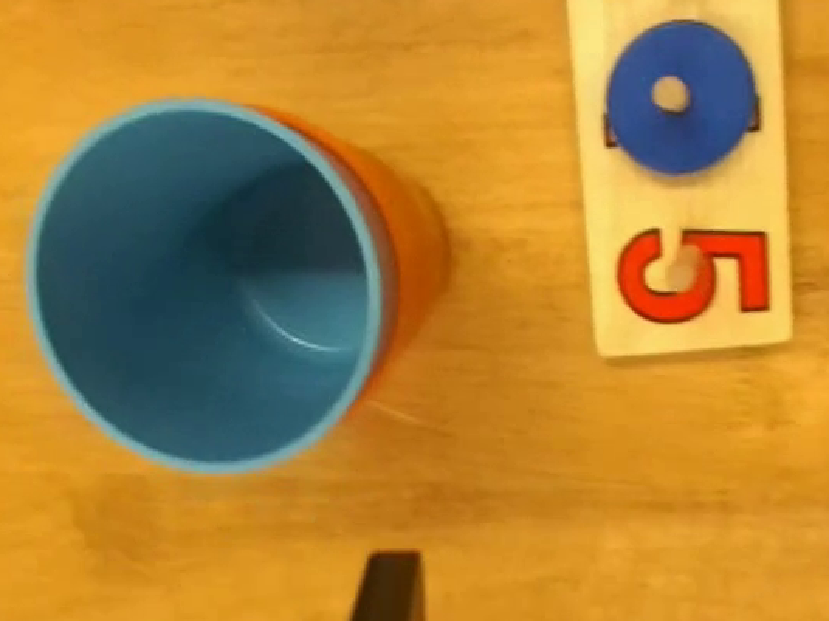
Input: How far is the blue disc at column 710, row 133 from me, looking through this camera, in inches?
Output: 11.5 in
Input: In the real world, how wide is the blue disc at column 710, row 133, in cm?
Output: 3.8 cm
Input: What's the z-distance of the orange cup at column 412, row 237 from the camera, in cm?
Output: 28.4 cm
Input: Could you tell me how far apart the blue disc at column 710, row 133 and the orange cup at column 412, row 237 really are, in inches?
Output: 3.2 in
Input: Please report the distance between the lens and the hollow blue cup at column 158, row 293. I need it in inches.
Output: 11.4 in
